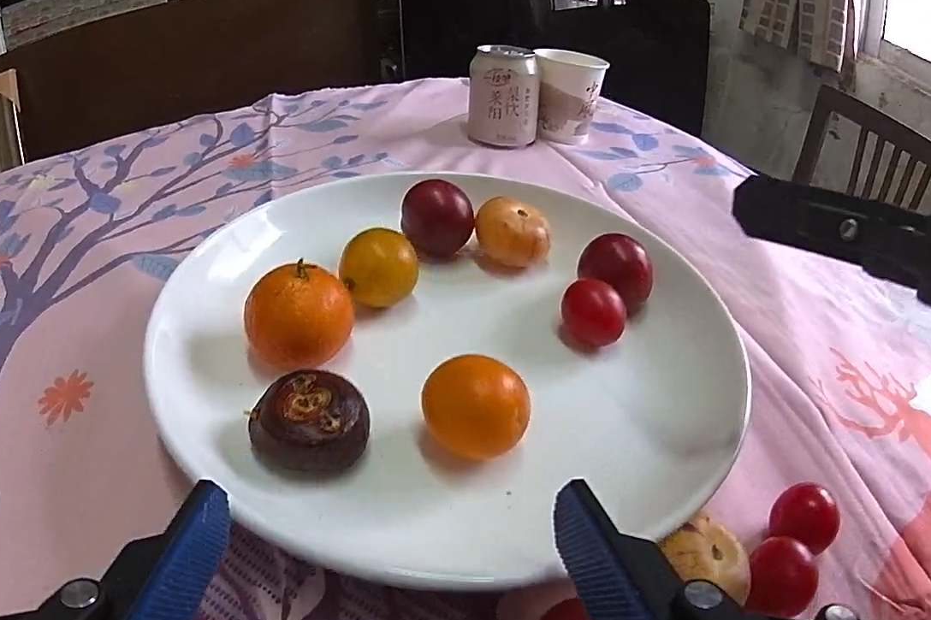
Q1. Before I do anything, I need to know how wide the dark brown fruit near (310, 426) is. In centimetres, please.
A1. It measures about 4.2 cm.

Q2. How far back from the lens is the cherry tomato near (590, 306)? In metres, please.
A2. 0.220 m from the camera.

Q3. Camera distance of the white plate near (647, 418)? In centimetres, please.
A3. Somewhere near 19.7 cm.

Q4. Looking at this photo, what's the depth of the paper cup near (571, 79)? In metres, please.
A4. It's roughly 0.412 m from the lens.

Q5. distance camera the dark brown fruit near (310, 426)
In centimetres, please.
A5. 17.1 cm, roughly.

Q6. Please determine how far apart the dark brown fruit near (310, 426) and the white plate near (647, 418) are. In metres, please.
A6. 0.134 m

